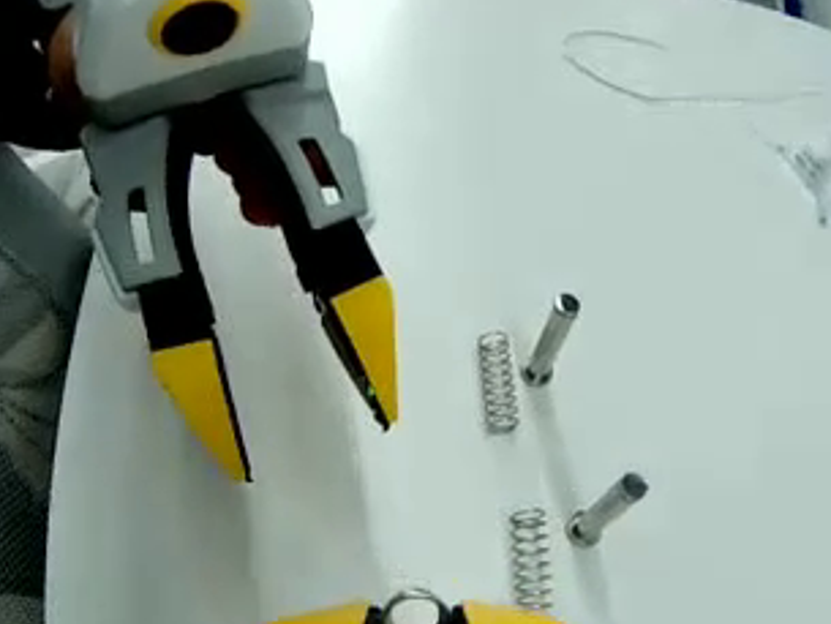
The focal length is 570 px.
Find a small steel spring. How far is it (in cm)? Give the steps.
Pixel: (497, 363)
Edge pixels: (493, 330), (503, 431)
Span in pixels = √((503 - 493)² + (431 - 330)²) = 101 px
Actual span ≈ 5.3 cm
Distance = focal length × actual span / span in pixels = 570 × 5.3 / 101 = 29.9 cm
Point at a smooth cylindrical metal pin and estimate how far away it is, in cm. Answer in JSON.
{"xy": [587, 527], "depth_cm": 23.2}
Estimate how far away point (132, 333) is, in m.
0.289
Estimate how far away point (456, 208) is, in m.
0.364
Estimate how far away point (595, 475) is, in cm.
26.3
